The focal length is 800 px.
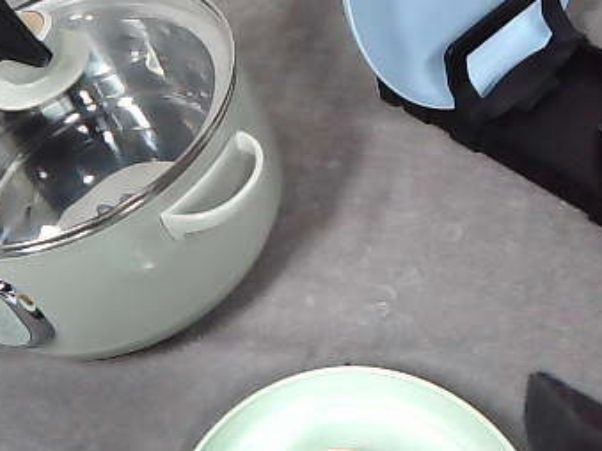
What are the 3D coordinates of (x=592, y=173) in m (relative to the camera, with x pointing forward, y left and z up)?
(0.521, -0.181, 0.033)

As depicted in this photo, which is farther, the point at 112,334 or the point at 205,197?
the point at 112,334

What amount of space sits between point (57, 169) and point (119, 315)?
163 mm

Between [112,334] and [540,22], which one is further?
[540,22]

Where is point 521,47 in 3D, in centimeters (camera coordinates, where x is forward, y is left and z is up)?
(59.2, -15.7, 12.8)

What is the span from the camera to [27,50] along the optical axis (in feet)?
1.485

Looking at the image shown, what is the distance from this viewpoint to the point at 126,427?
49.9cm

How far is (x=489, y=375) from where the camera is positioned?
1.557 feet

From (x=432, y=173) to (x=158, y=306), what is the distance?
218mm

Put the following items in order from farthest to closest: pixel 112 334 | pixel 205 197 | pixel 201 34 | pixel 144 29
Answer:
pixel 144 29, pixel 201 34, pixel 112 334, pixel 205 197

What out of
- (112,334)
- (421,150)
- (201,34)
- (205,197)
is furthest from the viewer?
(421,150)

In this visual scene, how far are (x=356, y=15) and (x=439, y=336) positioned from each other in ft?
0.688

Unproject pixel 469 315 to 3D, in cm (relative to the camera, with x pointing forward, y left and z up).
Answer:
(50.0, -10.2, -5.4)

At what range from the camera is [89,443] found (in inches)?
19.61

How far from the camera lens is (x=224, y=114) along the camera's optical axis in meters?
0.460

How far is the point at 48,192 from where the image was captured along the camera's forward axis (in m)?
0.580

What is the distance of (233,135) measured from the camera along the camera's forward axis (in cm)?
46.5

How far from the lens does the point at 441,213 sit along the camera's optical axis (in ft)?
1.805

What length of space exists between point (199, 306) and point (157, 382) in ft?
0.201

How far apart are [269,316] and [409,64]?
0.199 metres

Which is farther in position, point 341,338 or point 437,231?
point 437,231

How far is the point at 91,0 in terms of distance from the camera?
0.545 m

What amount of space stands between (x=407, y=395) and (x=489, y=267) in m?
0.110
